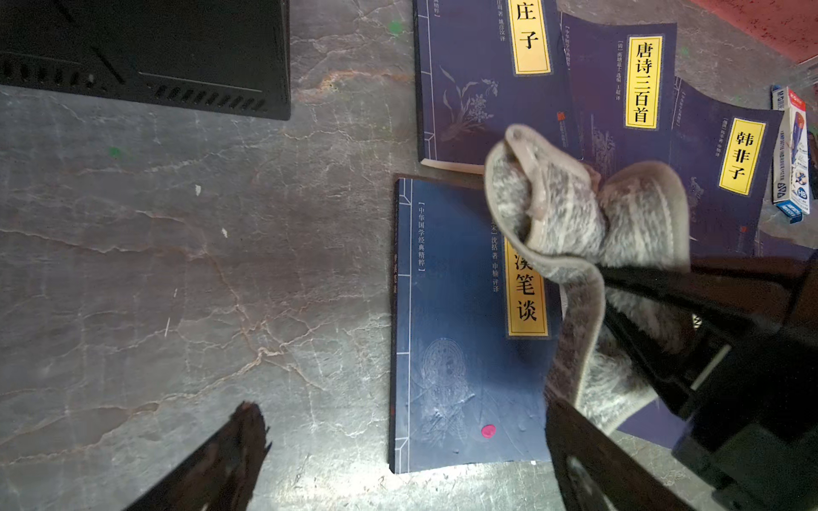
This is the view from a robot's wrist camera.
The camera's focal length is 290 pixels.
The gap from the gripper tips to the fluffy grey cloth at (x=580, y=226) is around 12cm.
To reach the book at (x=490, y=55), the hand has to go right.
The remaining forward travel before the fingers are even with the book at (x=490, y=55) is 23cm.
